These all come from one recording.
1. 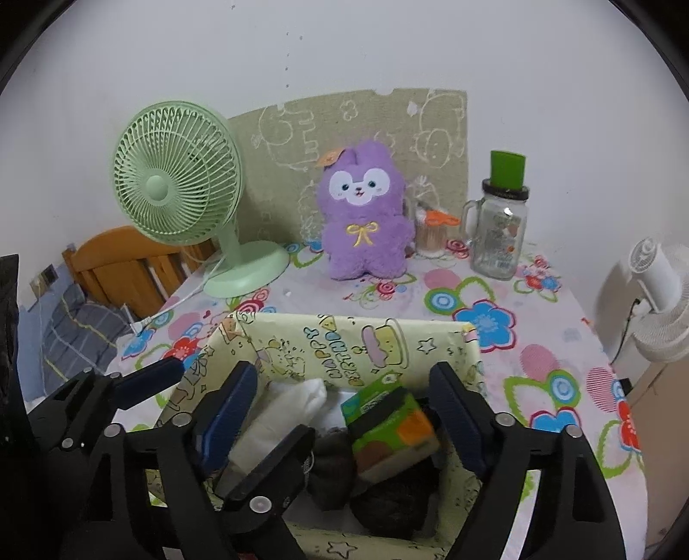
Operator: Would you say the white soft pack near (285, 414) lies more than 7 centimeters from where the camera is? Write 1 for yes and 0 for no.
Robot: 1
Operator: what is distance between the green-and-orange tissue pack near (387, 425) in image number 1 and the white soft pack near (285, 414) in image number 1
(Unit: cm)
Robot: 6.7 centimeters
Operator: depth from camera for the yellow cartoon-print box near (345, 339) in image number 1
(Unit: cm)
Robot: 19.3 centimeters
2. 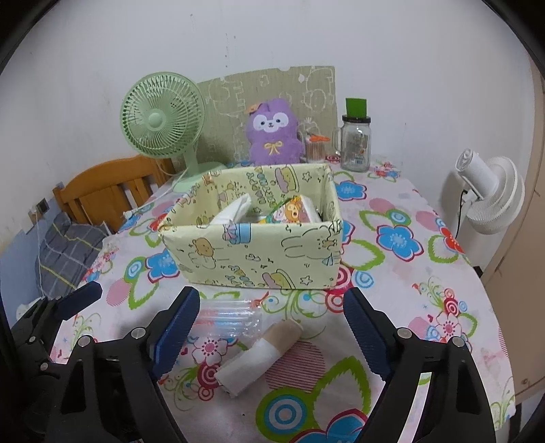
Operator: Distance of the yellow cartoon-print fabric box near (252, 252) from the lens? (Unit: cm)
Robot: 20.2 centimeters
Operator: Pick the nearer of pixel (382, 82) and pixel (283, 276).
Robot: Pixel (283, 276)
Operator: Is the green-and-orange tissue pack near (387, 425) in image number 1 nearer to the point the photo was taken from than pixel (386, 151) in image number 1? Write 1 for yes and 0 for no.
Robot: 1
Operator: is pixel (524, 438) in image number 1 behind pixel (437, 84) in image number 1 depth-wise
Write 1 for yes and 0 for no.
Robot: 0
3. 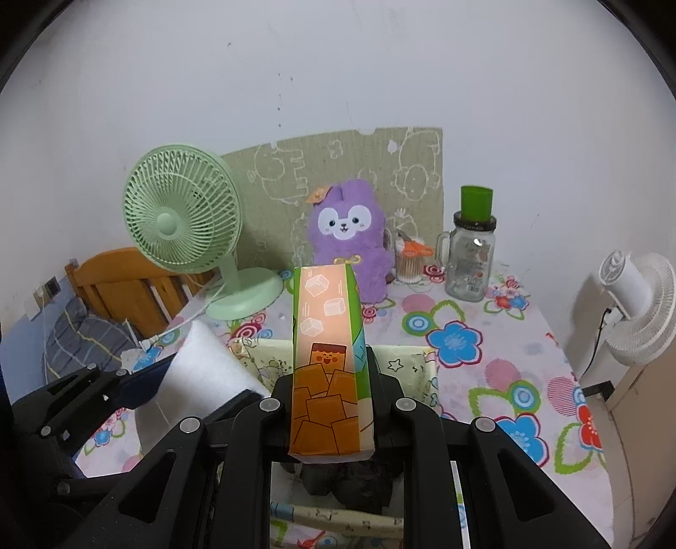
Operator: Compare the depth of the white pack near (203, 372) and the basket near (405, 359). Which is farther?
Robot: The basket
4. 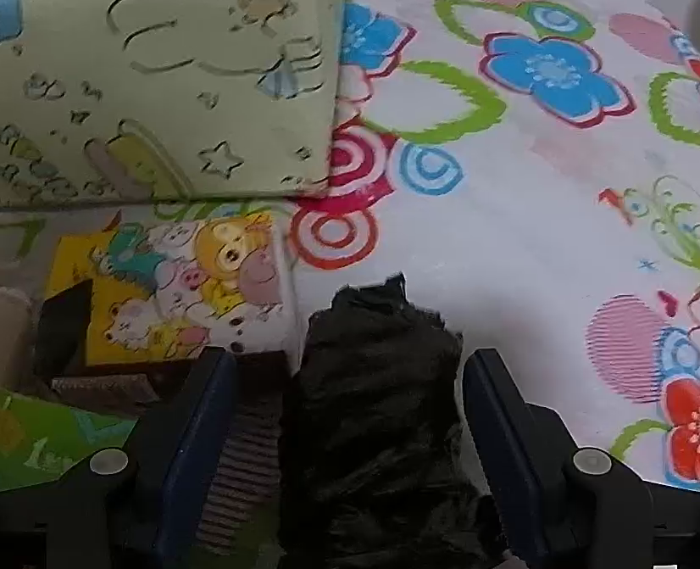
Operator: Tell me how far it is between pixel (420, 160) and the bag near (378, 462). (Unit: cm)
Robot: 12.7 centimeters
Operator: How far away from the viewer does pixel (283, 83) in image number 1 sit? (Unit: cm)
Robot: 34.2 centimeters
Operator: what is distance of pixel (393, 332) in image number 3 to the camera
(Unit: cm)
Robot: 37.0 centimeters
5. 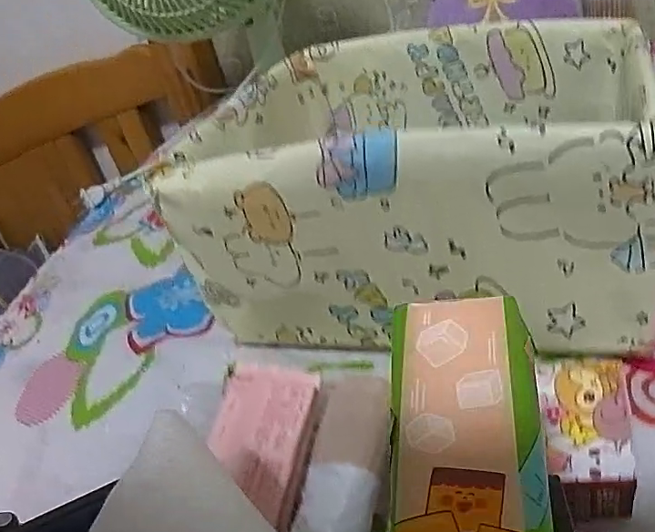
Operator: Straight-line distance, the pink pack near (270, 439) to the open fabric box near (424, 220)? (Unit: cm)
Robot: 9.1 centimeters
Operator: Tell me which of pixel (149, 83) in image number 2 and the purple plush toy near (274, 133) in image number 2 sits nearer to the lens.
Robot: Pixel (149, 83) in image number 2
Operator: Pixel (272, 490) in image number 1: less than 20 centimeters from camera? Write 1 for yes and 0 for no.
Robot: 1
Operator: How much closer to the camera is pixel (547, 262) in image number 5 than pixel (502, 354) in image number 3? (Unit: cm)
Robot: 11.9 centimeters
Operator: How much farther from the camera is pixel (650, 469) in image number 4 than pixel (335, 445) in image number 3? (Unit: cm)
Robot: 6.1 centimeters
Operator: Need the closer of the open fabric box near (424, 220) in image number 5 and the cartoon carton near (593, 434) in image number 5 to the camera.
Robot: The cartoon carton
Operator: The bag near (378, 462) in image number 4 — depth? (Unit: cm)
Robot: 9.8 centimeters
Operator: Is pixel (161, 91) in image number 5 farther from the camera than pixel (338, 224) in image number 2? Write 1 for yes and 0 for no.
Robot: 1
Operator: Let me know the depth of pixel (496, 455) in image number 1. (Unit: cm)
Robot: 5.9 centimeters
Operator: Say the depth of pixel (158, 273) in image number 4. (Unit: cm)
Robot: 13.7 centimeters
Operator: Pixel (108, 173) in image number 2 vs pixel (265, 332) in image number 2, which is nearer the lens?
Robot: Pixel (265, 332) in image number 2
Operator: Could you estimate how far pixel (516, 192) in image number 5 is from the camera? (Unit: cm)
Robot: 16.0 centimeters
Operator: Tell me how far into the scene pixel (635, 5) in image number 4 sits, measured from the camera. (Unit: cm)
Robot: 28.4 centimeters
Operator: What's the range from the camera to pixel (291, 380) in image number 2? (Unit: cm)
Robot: 15.9 centimeters
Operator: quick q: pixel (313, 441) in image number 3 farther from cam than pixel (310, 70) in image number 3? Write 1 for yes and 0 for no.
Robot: 0
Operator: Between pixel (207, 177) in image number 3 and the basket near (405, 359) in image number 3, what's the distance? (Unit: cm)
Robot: 32.1 centimeters
